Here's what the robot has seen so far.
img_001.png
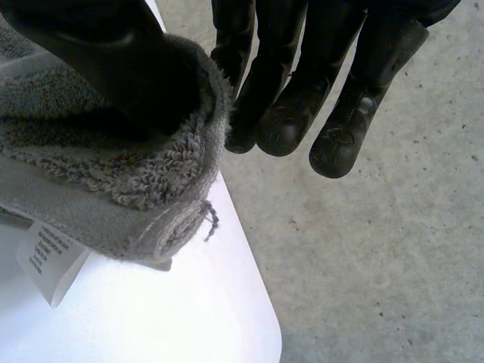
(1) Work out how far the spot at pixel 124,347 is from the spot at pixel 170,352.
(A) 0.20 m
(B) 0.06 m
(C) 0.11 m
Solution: B
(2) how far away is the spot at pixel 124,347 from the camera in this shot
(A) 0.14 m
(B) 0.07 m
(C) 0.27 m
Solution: C
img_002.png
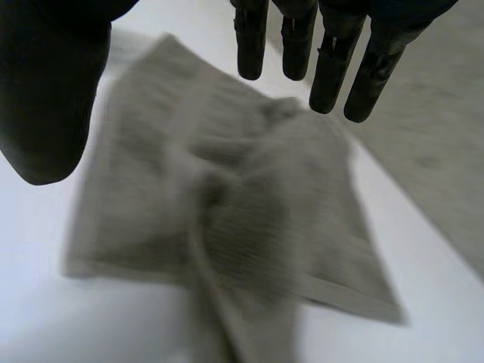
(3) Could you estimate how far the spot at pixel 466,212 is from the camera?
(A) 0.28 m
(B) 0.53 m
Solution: B
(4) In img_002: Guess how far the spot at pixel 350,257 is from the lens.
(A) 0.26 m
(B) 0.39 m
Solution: B
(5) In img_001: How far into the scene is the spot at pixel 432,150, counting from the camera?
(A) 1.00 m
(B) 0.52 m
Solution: B
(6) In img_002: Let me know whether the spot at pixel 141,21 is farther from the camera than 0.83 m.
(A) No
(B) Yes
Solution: A
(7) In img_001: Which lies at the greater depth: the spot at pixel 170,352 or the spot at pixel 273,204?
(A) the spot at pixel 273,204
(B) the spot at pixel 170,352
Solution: A
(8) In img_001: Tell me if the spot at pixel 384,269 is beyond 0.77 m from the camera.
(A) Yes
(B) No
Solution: B
